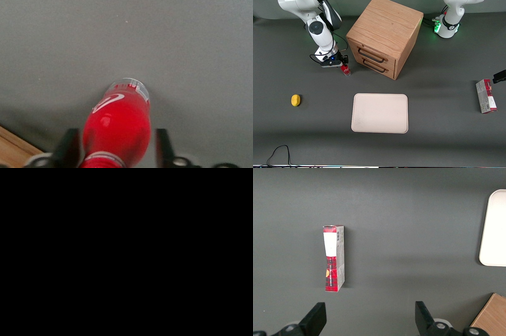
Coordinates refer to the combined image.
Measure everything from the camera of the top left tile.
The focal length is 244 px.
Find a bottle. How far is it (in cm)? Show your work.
Position in the image: (117, 126)
Endpoints: (83, 139), (144, 153)
Size in the image = √((144 − 83)² + (153 − 139)²) = 63 px
Actual size ≈ 4.0 cm
Depth = focal length × actual size / size in the image = 244 × 4.0 / 63 = 15.5 cm
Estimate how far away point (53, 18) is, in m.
0.292
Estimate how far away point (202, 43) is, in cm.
28.8
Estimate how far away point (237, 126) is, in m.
0.294
